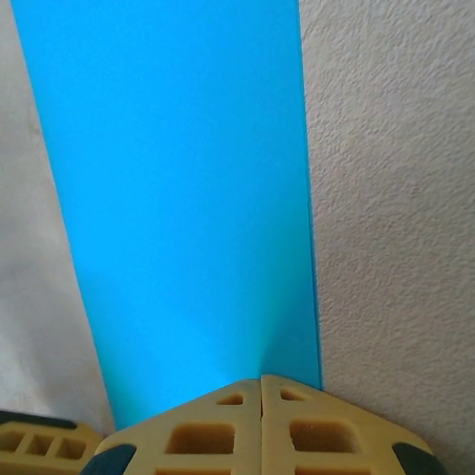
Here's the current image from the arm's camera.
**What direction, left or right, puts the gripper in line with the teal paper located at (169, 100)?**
left

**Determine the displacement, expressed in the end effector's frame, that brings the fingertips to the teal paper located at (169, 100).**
left by 2.0 cm, up by 6.2 cm and forward by 1.7 cm

